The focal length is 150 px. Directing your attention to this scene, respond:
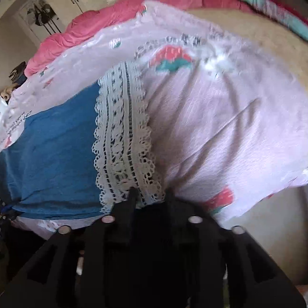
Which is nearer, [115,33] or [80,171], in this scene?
[80,171]

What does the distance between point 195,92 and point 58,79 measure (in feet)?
1.516

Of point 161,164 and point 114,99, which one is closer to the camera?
point 161,164

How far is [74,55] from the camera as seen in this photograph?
1.473ft

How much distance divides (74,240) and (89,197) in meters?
0.096

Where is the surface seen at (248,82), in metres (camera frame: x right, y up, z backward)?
(0.128, 0.098, -0.149)

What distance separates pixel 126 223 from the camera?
2.95 inches

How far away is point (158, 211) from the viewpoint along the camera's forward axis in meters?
0.128

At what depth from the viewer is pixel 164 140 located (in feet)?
0.486

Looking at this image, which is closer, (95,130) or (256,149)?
(256,149)

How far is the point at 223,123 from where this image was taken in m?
0.140

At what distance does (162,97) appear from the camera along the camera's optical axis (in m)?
0.163

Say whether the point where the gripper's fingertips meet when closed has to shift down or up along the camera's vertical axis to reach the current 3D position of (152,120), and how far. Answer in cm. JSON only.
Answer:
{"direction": "up", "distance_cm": 7.5}

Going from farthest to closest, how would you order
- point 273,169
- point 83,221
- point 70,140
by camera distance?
point 70,140
point 83,221
point 273,169

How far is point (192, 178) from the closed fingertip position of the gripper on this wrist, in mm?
41

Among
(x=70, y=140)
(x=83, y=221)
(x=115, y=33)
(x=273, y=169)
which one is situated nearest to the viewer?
(x=273, y=169)

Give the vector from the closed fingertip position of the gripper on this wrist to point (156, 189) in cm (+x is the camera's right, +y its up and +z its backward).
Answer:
(0.4, 0.6, -0.3)

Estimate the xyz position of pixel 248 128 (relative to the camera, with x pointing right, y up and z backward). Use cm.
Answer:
(10.1, 2.8, -13.0)

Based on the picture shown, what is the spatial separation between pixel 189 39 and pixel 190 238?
358 millimetres

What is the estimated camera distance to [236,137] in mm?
132

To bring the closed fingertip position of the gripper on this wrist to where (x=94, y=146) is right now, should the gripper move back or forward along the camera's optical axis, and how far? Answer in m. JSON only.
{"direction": "forward", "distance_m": 0.038}

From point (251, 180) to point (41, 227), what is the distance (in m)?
0.309

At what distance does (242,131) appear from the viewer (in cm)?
13.2

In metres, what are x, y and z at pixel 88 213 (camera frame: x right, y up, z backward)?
(-0.076, -0.069, -0.148)

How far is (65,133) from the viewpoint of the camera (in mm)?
194

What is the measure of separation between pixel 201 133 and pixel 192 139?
0.041 ft

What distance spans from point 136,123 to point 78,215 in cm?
13.3
